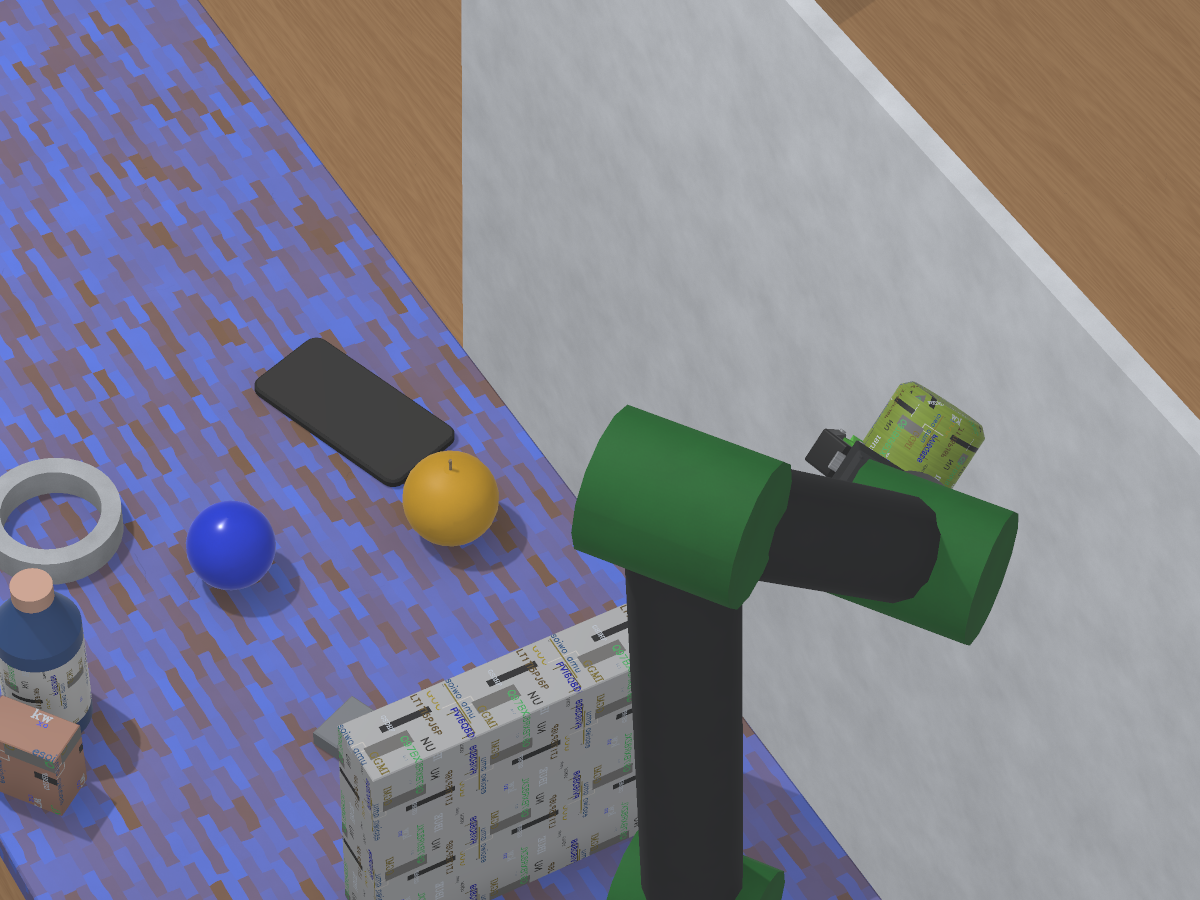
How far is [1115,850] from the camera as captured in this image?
117.17 inches

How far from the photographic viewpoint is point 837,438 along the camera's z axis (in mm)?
2402

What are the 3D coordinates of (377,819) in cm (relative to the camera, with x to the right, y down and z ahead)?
(-14.7, 24.4, 244.8)

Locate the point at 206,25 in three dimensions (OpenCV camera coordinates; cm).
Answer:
(-33.7, -36.4, 317.9)

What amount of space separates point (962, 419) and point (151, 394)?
72.3 cm

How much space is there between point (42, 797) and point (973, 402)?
0.792 m

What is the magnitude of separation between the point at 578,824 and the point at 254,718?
0.268 m

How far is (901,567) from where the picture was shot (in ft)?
6.936

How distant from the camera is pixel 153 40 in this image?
3165 mm

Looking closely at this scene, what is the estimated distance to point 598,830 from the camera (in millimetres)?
2601

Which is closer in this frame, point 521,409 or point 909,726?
point 909,726

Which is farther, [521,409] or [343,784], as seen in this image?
[521,409]

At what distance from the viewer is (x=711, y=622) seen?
2.030m

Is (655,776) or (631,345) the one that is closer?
(655,776)

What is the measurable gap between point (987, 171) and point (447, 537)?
5.689ft

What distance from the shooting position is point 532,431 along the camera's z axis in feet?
12.483

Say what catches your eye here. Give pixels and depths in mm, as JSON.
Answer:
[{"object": "bottle", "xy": [44, 649], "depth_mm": 2594}]

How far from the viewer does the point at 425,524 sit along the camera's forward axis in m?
2.766
